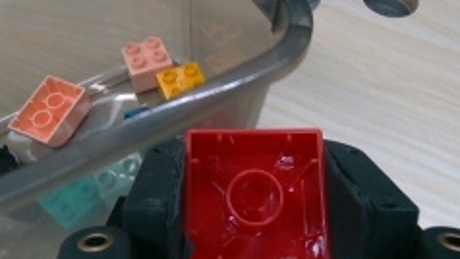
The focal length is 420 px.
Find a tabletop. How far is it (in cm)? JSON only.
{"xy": [389, 0], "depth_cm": 39.2}
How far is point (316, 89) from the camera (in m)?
0.324
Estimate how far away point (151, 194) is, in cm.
7.8
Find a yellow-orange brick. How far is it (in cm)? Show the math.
Position in the image: (180, 76)
Edges: (159, 88), (199, 68)
Size in pixels = √((199 − 159)² + (88 − 68)²) = 45 px
Real size ≈ 3.2 cm
Depth = focal length × real size / size in pixels = 420 × 3.2 / 45 = 29.9 cm
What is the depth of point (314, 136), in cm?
10.0
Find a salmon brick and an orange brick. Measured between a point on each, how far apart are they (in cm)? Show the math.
Salmon brick: at (145, 60), depth ≈ 30.9 cm
Orange brick: at (51, 107), depth ≈ 28.7 cm
Gap in the image plane ≈ 7.1 cm
Depth gap = 30.9 − 28.7 = 2.2 cm
Distance = √(gap in the image plane² + depth gap²) = √(7.1² + 2.2²) = 7.4 cm
